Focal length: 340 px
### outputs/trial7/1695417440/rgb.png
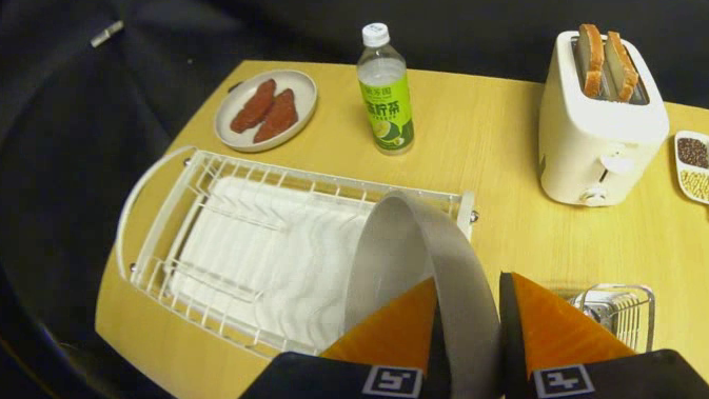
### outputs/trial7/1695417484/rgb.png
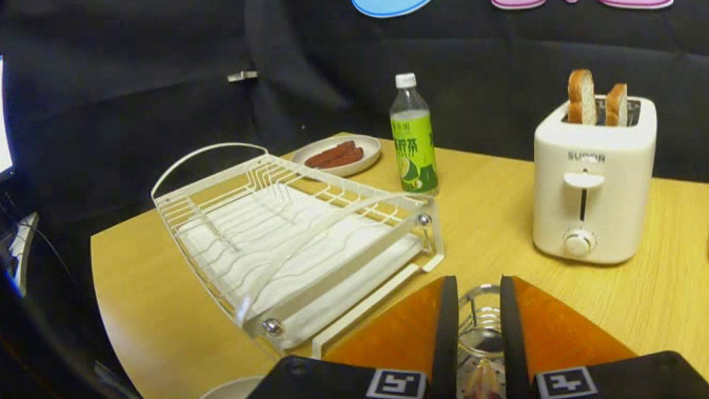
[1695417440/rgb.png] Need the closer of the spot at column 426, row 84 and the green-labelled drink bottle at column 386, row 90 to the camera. green-labelled drink bottle at column 386, row 90
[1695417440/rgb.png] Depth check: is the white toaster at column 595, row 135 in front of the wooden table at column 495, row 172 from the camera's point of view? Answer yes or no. yes
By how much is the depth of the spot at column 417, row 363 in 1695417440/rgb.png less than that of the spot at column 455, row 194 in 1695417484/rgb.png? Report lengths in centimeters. 42.3
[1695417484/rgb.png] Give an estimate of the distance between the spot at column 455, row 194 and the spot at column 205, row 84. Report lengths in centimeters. 91.8
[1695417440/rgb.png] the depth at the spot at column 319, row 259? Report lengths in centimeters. 41.7
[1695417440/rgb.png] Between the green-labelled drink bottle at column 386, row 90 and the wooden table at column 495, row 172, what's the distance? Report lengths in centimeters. 19.4
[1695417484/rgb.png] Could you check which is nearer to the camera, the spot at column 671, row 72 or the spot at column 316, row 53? spot at column 671, row 72
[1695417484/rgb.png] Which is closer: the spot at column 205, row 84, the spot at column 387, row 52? spot at column 387, row 52
